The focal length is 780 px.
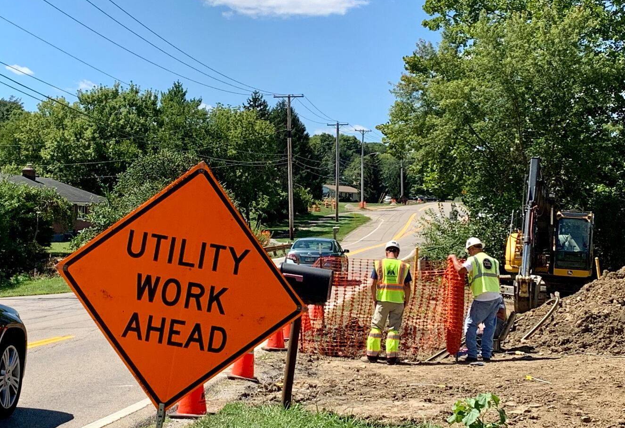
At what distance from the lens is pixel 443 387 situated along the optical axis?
8.95 meters

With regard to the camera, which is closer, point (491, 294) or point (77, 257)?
point (77, 257)

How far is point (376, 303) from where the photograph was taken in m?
11.6

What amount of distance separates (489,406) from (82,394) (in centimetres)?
460

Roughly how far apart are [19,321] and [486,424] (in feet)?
15.2

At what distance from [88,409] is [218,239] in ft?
11.3

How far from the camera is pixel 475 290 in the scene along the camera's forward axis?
11.8 m

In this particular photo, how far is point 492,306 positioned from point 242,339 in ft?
23.4

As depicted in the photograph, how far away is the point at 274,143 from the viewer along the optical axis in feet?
255

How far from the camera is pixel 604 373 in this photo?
31.7 ft

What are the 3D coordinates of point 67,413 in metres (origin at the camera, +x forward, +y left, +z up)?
(7.84, 2.48, -2.01)

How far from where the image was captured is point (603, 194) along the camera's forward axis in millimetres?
31927

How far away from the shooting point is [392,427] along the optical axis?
265 inches

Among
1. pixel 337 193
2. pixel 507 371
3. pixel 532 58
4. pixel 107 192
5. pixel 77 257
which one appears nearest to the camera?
pixel 77 257

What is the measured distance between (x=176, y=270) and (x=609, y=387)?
530 cm

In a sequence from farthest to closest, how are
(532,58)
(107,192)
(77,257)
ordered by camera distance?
(107,192), (532,58), (77,257)

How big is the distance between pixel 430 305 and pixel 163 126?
63.4m

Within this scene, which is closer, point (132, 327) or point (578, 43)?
point (132, 327)

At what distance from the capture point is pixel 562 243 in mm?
23818

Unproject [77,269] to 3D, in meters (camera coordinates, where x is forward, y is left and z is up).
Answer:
(5.36, 1.62, -0.38)

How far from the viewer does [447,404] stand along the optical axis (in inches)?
310

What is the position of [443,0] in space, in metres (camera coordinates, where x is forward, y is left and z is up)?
(40.09, -6.65, 10.90)

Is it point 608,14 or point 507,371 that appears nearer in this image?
point 507,371
